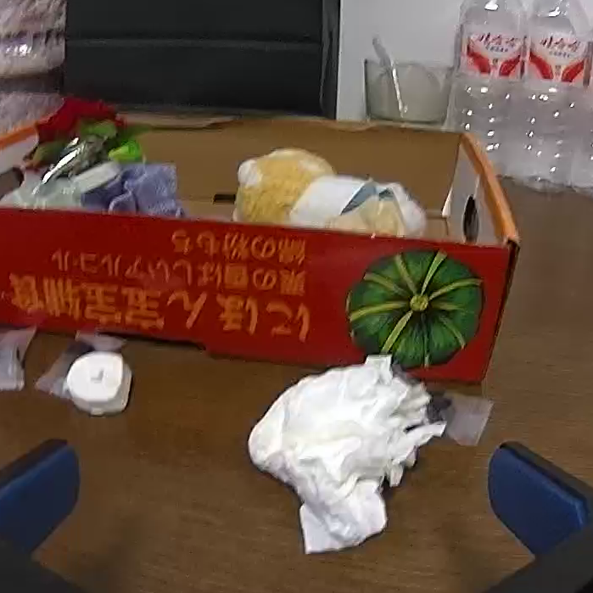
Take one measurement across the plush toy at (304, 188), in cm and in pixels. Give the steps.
Real size ≈ 10.7 cm
Endpoints: (240, 182), (411, 198)
Size in pixels = √((411 − 240)² + (198 − 182)²) = 172 px
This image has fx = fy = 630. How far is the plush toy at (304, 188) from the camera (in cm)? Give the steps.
Distance from the camera = focal length × real size / size in pixels = 630 × 10.7 / 172 = 39.2 cm
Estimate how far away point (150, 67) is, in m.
0.554
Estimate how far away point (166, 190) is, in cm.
36.3
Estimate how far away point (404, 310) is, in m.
0.273
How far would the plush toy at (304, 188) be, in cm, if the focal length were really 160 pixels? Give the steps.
Distance from the camera = focal length × real size / size in pixels = 160 × 10.7 / 172 = 10.0 cm
